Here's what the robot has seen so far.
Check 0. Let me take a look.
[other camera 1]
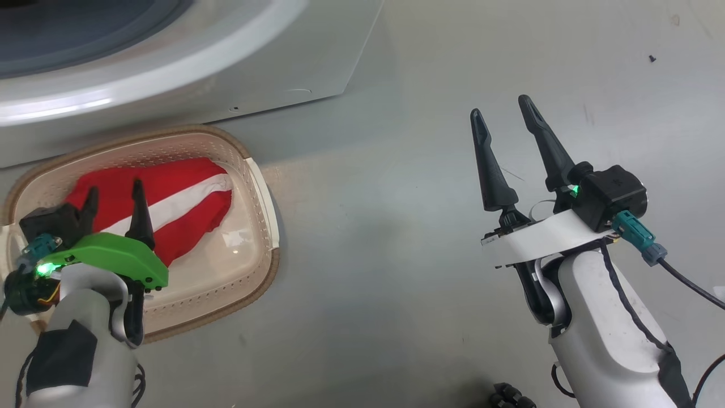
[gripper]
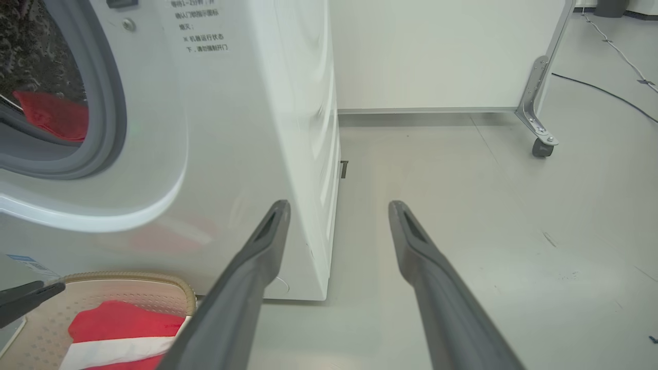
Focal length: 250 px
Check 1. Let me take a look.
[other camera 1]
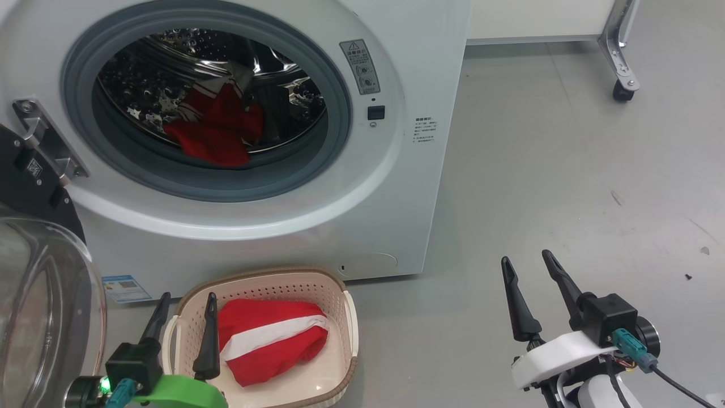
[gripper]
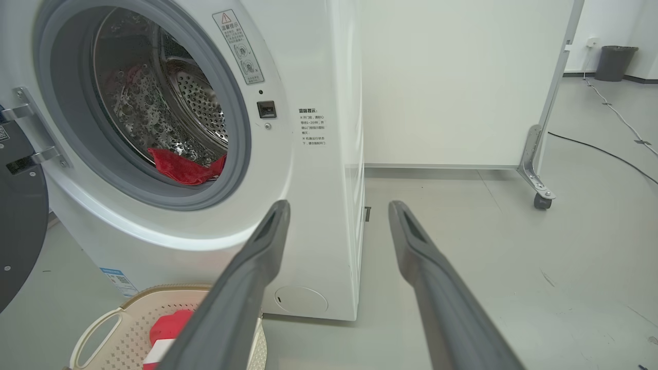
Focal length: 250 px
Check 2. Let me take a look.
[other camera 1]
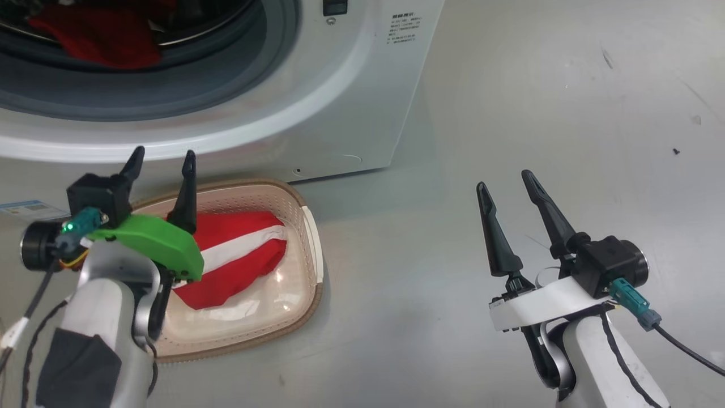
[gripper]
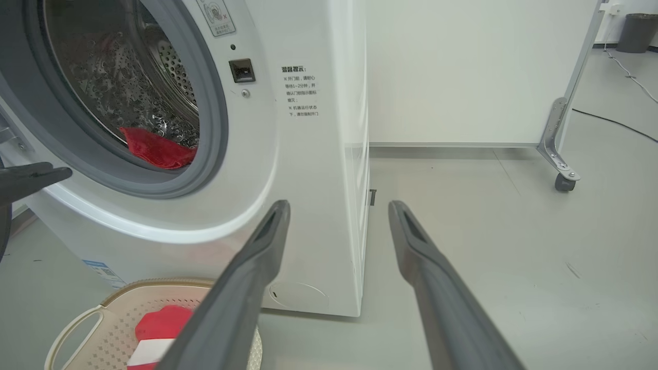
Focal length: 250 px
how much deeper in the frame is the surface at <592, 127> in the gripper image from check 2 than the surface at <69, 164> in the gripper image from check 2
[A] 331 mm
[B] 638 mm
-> B
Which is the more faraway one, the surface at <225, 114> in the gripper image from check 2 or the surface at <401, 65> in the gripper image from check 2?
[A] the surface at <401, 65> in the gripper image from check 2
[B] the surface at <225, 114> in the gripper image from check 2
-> A
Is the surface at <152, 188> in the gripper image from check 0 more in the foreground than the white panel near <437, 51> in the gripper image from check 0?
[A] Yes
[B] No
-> A
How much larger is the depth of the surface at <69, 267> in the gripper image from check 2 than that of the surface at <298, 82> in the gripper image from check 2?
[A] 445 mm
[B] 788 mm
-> A
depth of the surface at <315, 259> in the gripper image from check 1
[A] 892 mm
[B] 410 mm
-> B
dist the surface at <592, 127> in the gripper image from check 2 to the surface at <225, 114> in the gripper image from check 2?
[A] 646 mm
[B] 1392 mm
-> B
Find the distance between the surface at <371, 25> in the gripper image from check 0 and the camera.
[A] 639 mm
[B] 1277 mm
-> A
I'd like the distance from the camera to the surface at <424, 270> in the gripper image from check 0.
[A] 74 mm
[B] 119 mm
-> A
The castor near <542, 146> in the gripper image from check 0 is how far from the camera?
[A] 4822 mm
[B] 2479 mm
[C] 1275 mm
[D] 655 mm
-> D
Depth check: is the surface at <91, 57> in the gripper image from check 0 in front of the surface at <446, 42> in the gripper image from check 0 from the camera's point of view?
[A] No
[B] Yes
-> B
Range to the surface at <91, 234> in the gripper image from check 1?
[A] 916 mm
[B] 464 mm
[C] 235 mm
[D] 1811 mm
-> B
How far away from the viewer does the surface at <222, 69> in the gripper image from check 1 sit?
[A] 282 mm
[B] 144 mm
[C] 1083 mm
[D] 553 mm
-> A
